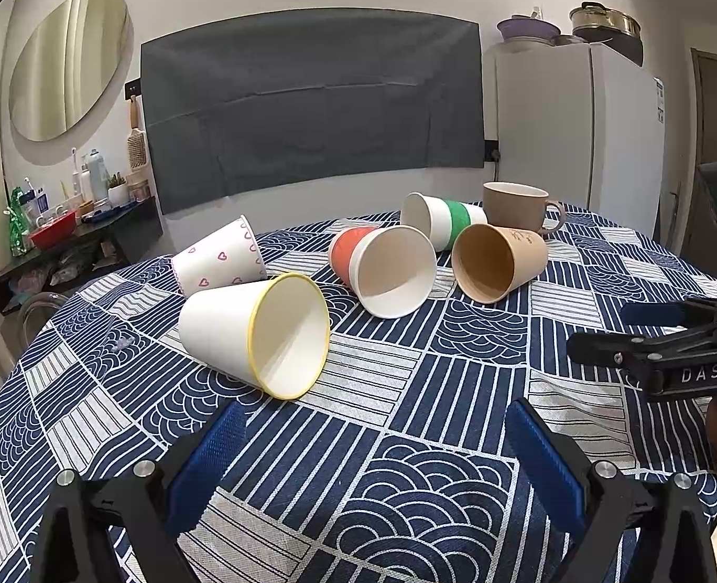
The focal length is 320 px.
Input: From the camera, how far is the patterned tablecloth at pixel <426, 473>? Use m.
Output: 0.138
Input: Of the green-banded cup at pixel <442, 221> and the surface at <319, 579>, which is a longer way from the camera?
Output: green-banded cup at pixel <442, 221>
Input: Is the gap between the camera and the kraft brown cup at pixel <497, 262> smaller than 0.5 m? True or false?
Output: true
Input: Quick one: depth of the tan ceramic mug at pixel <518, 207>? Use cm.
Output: 38.8
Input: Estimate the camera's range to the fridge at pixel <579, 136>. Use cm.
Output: 70.5
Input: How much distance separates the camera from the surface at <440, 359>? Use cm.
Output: 21.4
